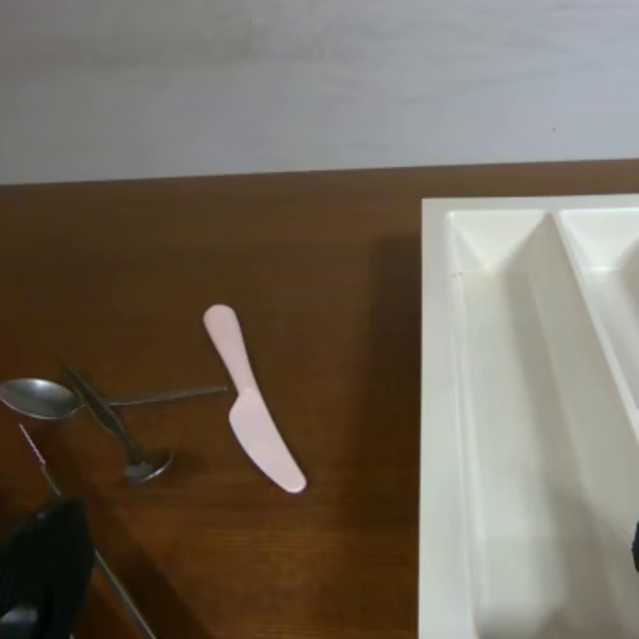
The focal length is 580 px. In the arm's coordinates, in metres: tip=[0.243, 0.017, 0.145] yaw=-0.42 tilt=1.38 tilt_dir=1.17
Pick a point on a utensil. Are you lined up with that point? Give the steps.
Utensil: pixel (36, 398)
Where the gripper would land if lowered straight down: below the image
Gap right in the image ≈ -0.212 m
Gap up in the image ≈ 0.193 m
Image right, in the arm's axes = (cos(yaw), sin(yaw)) = (cos(-0.42), sin(-0.42)) = (0.913, -0.408)
Image up, in the arm's axes = (-sin(yaw), cos(yaw)) = (0.408, 0.913)
Move = gap right · image right + gap up · image up = -0.212 · (0.913, -0.408) + 0.193 · (0.408, 0.913) = (-0.115, 0.263) m
New position = tip + move = (0.243, 0.017) + (-0.115, 0.263) = (0.128, 0.280) m
Length of the move = √((-0.115)² + 0.263²) = 0.287 m
Lined up (within 0.02 m)? 0.287 ≥ 0.02, so no
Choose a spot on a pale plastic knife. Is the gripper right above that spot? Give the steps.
Pale plastic knife: pixel (252, 426)
Where the gripper would land if lowered straight down: below the image
Gap right in the image ≈ -0.074 m
Gap up in the image ≈ 0.166 m
Image right, in the arm's axes = (cos(yaw), sin(yaw)) = (cos(-0.42), sin(-0.42)) = (0.913, -0.408)
Image up, in the arm's axes = (-sin(yaw), cos(yaw)) = (0.408, 0.913)
Move = gap right · image right + gap up · image up = -0.074 · (0.913, -0.408) + 0.166 · (0.408, 0.913) = (0.000, 0.182) m
New position = tip + move = (0.243, 0.017) + (0.000, 0.182) = (0.243, 0.199) m
Length of the move = √(0.000² + 0.182²) = 0.182 m
Lined up (within 0.02 m)? 0.182 ≥ 0.02, so no
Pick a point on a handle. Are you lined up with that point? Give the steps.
Handle: pixel (220, 322)
Where the gripper would land if lowered straight down: below the image
Gap right in the image ≈ -0.113 m
Gap up in the image ≈ 0.265 m
Image right, in the arm's axes = (cos(yaw), sin(yaw)) = (cos(-0.42), sin(-0.42)) = (0.913, -0.408)
Image up, in the arm's axes = (-sin(yaw), cos(yaw)) = (0.408, 0.913)
Move = gap right · image right + gap up · image up = -0.113 · (0.913, -0.408) + 0.265 · (0.408, 0.913) = (0.005, 0.288) m
New position = tip + move = (0.243, 0.017) + (0.005, 0.288) = (0.248, 0.305) m
Length of the move = √(0.005² + 0.288²) = 0.288 m
Lined up (within 0.02 m)? 0.288 ≥ 0.02, so no
